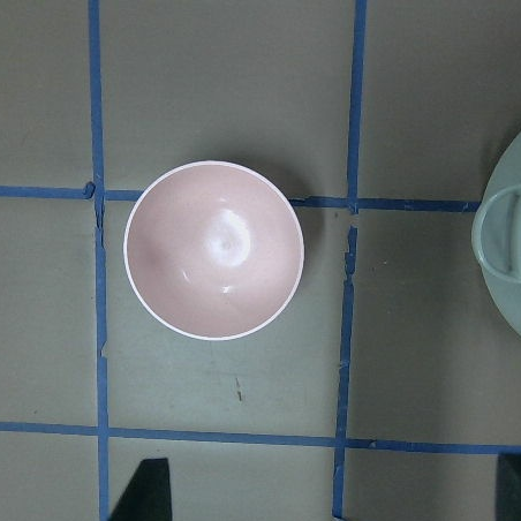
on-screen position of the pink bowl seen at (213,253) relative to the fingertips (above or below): Above.
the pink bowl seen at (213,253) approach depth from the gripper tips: 0.347m.
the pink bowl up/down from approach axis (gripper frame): Up: 0.045m.
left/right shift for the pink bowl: Left: 0.082m.
